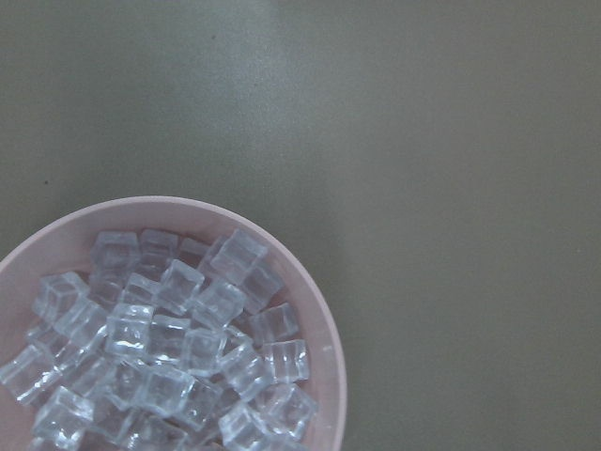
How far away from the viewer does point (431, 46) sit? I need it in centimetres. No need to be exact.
Measured from the camera, point (431, 46) is 38 centimetres away.
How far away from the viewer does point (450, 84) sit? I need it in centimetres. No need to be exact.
Measured from the camera, point (450, 84) is 37 centimetres away.
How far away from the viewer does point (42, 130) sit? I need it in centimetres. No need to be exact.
Measured from the camera, point (42, 130) is 33 centimetres away.
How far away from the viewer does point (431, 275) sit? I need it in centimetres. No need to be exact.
Measured from the camera, point (431, 275) is 34 centimetres away.
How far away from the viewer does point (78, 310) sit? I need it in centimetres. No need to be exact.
Measured from the camera, point (78, 310) is 25 centimetres away.
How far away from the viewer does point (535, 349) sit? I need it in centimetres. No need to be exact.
Measured from the camera, point (535, 349) is 34 centimetres away.
